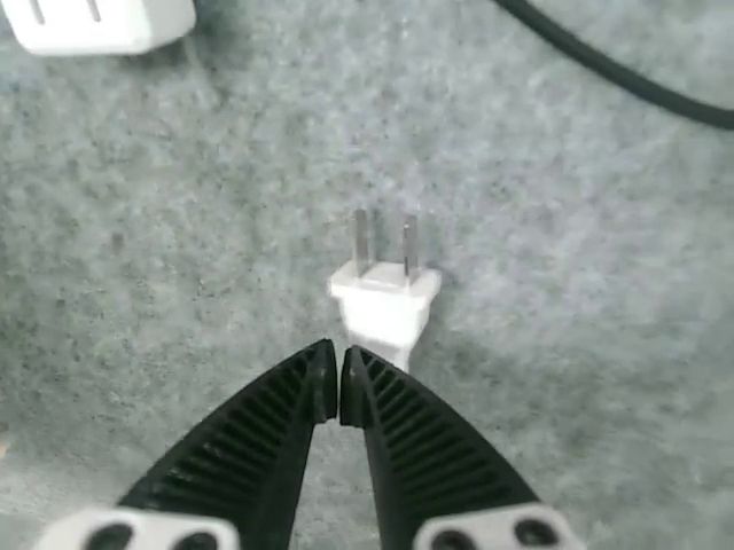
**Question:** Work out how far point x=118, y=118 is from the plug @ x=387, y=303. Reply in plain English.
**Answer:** It comes to 7.8 cm.

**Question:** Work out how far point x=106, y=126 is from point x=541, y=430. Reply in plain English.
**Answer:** It comes to 13.8 cm.

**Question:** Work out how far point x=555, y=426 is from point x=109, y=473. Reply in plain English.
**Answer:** It comes to 15.5 cm.

